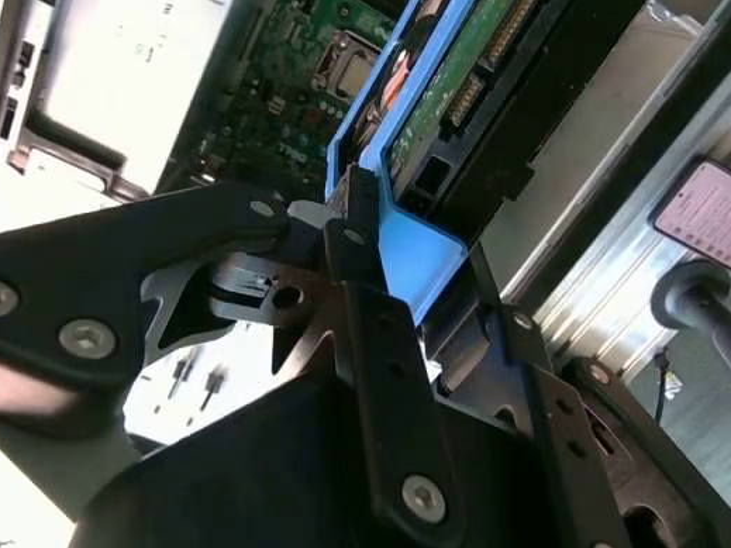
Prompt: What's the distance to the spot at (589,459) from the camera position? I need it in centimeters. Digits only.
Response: 8

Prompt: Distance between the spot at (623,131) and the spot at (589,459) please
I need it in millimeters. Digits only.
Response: 294

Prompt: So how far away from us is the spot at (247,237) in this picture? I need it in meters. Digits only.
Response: 0.10

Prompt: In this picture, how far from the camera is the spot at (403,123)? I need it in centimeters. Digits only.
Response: 16

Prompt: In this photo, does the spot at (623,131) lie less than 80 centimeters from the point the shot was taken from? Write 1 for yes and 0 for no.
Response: 1

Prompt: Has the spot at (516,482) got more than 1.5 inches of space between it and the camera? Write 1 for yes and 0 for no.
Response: 1

